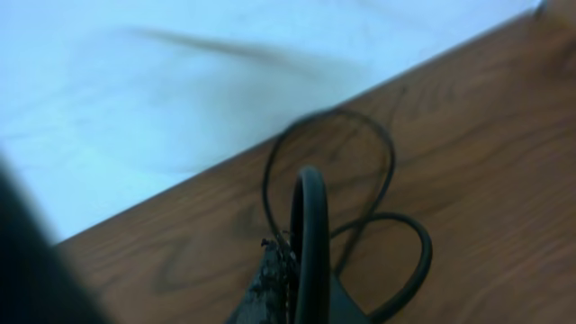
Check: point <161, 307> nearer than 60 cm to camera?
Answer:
yes
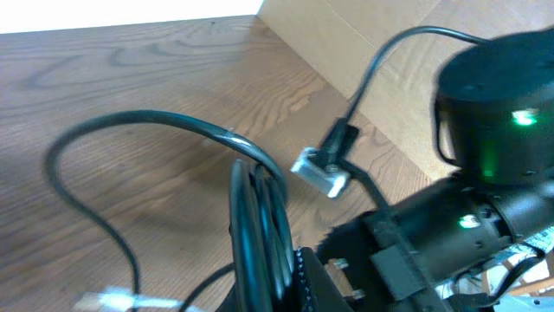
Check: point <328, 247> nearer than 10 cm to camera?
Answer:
no
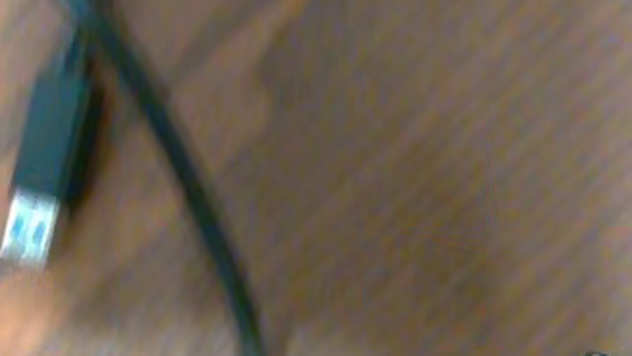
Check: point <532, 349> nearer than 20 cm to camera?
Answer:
yes
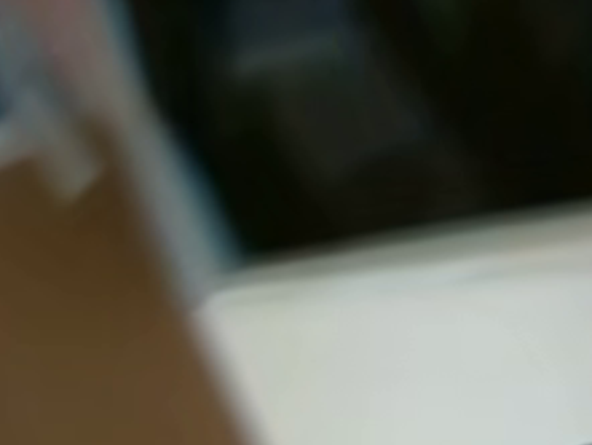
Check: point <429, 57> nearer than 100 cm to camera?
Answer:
yes
